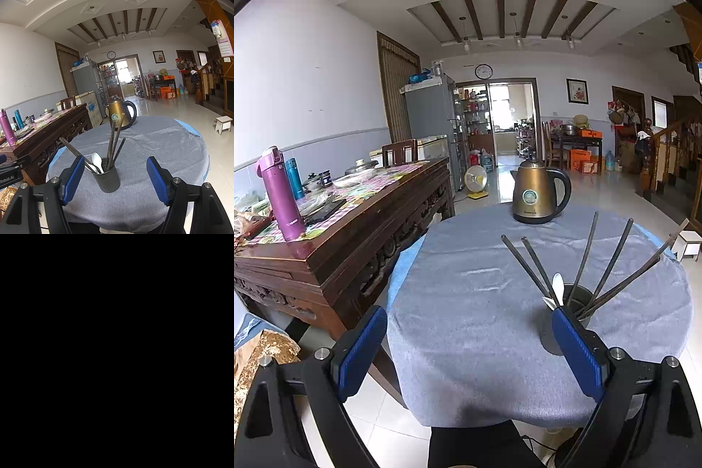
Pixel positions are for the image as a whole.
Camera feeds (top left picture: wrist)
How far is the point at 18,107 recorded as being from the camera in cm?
120.4

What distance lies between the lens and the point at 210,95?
2357 millimetres

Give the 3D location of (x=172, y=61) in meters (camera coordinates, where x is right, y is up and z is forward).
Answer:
(2.469, 2.517, 4.213)

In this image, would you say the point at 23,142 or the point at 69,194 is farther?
the point at 23,142

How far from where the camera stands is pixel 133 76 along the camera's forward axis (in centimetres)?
498.5

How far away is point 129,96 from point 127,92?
23.2cm

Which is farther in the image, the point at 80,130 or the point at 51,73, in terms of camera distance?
the point at 51,73

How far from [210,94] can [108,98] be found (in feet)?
11.736

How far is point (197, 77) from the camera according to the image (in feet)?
8.041

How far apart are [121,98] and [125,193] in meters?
4.734

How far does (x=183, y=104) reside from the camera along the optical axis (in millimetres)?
3011

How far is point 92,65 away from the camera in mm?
3086

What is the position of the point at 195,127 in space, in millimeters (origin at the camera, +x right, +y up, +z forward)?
(1374, -158, 1666)

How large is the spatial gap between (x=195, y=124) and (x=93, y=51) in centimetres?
476.4

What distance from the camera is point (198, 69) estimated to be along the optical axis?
7.933ft

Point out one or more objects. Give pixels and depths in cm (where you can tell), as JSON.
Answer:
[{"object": "grey tablecloth", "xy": [159, 144], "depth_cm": 53.0}, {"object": "kettle", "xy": [122, 115]}, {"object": "dark cup", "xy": [106, 179], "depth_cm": 30.4}]

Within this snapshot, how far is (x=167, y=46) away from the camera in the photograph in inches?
158.19

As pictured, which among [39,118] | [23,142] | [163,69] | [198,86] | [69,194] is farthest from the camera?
[163,69]
